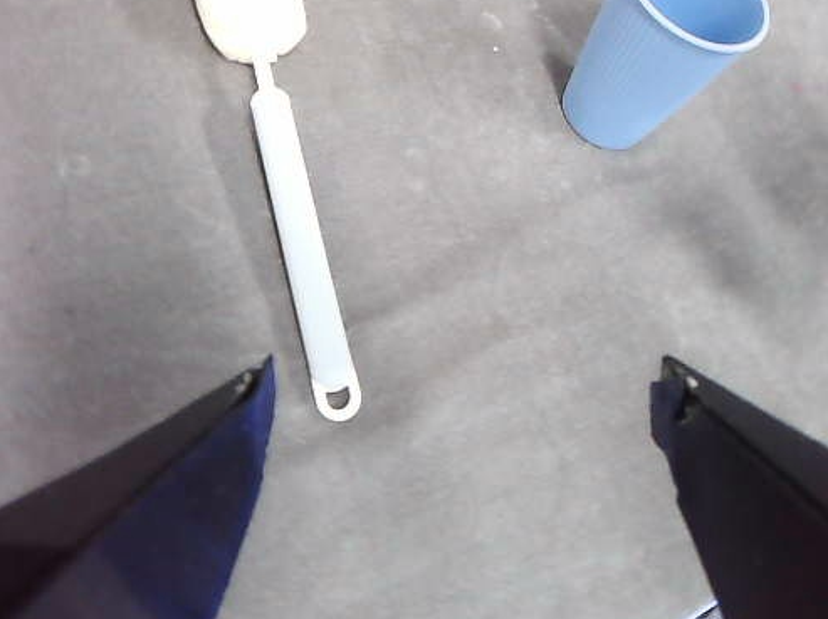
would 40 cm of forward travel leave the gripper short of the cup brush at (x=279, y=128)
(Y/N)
N
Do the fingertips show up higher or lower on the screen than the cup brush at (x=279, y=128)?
Lower
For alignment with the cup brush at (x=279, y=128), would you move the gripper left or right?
Left
